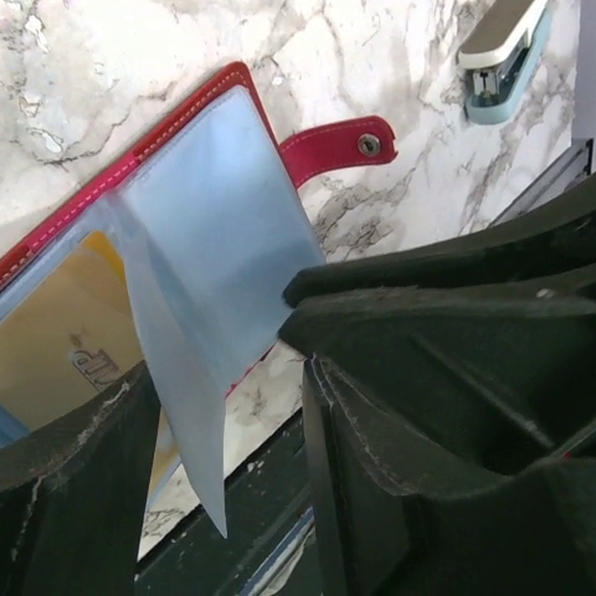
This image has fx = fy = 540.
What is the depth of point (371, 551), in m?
0.071
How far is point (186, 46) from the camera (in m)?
0.179
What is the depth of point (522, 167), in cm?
47.5
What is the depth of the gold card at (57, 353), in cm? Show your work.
True size: about 4.8 cm
Opposite edges: (3, 407), (125, 287)
Size in pixels = sqrt((125 - 3)^2 + (407 - 287)^2) = 171 px
Depth = focal length * true size / size in pixels = 540 * 4.8 / 171 = 15.2 cm
